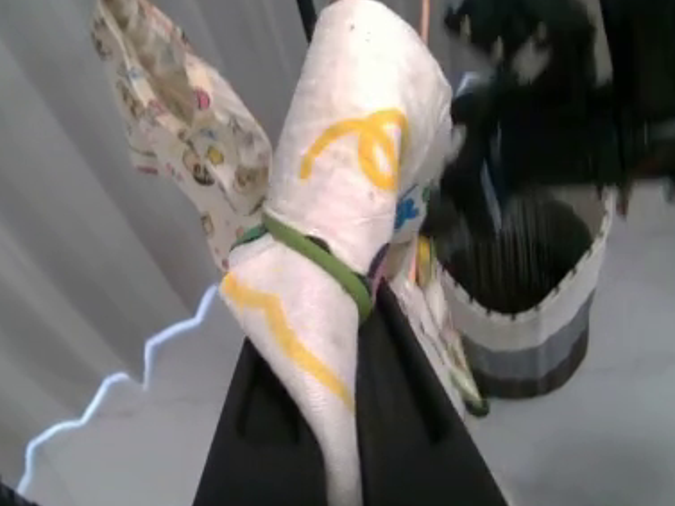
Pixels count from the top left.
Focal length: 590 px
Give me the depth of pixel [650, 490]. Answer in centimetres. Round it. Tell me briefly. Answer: Along the camera's viewing axis, pixel [650, 490] is 114 centimetres out.
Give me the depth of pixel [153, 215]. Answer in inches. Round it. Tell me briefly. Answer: From the lens, pixel [153, 215] is about 57 inches away.
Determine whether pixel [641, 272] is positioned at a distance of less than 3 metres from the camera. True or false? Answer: True.
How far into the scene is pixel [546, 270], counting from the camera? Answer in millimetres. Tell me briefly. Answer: Along the camera's viewing axis, pixel [546, 270] is 1320 millimetres out.
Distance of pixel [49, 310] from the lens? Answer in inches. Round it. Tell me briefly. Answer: Pixel [49, 310] sits 53 inches from the camera.
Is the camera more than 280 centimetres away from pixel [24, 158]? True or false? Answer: False.
